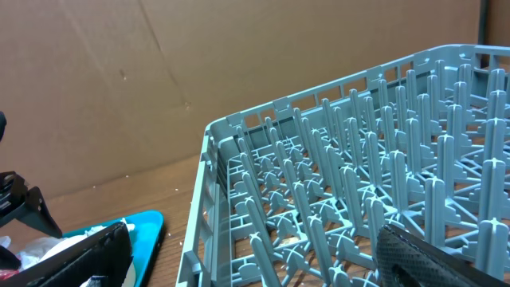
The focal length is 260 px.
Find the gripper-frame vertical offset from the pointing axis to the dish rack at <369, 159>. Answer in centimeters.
Down 8.5 cm.
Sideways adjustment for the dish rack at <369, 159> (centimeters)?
Right 14.7 cm.
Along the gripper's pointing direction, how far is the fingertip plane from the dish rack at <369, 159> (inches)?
Roughly 8.6 in.
